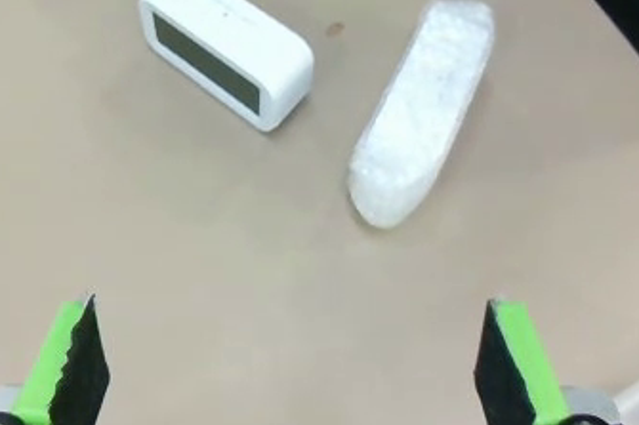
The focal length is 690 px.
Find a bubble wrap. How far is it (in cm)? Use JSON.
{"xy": [403, 145], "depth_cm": 43.1}
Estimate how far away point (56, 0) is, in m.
0.592
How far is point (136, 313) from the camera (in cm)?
45.9
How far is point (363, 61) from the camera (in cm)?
55.5
